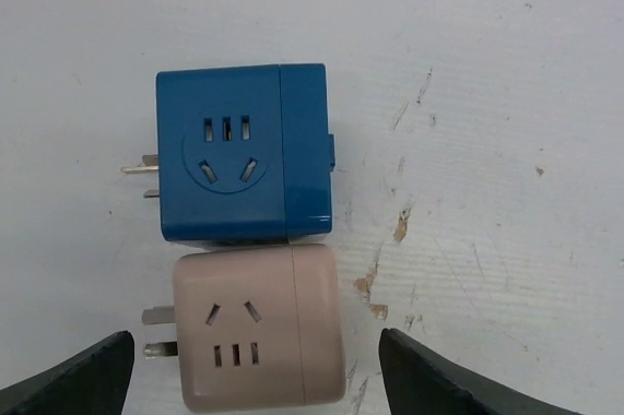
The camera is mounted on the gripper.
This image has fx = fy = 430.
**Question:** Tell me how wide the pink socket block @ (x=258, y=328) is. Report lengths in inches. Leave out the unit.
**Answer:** 2.2

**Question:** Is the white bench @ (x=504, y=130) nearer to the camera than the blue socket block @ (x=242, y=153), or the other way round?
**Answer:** blue socket block

